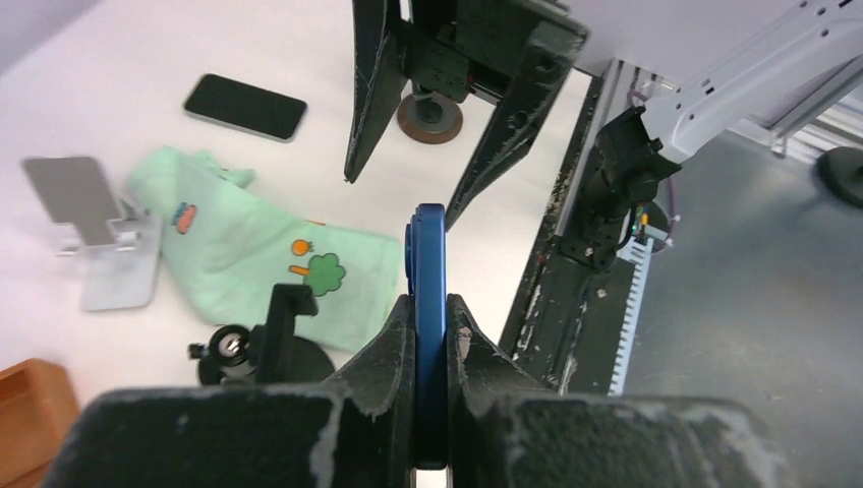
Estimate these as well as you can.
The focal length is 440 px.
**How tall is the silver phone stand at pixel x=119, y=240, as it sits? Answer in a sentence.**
In this pose, the height of the silver phone stand at pixel x=119, y=240 is 11.8 centimeters.

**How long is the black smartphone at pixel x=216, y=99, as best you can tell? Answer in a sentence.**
In the real world, the longest dimension of the black smartphone at pixel x=216, y=99 is about 14.6 centimeters.

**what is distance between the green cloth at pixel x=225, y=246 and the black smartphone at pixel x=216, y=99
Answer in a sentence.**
The estimated distance from the black smartphone at pixel x=216, y=99 to the green cloth at pixel x=225, y=246 is 24.0 centimeters.

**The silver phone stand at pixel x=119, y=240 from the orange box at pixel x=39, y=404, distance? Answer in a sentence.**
The real-world distance between the silver phone stand at pixel x=119, y=240 and the orange box at pixel x=39, y=404 is approximately 16.3 centimeters.

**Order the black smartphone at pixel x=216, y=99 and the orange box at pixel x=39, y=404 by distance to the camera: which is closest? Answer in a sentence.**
Looking at the black smartphone at pixel x=216, y=99 and the orange box at pixel x=39, y=404, what sits nearer the lens is the orange box.

